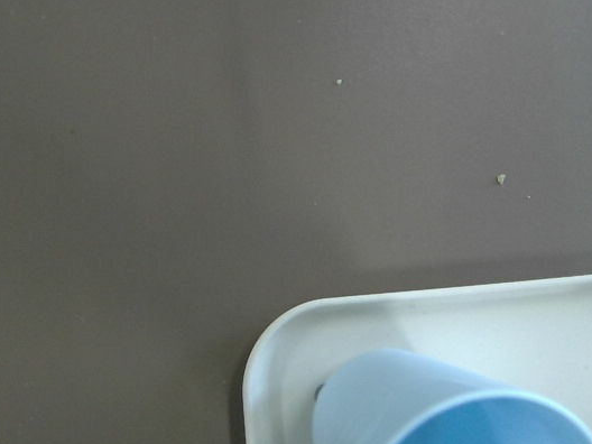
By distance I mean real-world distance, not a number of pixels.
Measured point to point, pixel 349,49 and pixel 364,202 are 67 millimeters apart.
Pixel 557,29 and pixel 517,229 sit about 95 millimeters from each other.
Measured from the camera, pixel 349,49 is 225 millimeters away.
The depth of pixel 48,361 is 206 millimeters.
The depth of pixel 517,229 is 233 millimeters.
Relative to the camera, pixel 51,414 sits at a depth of 206 millimeters.
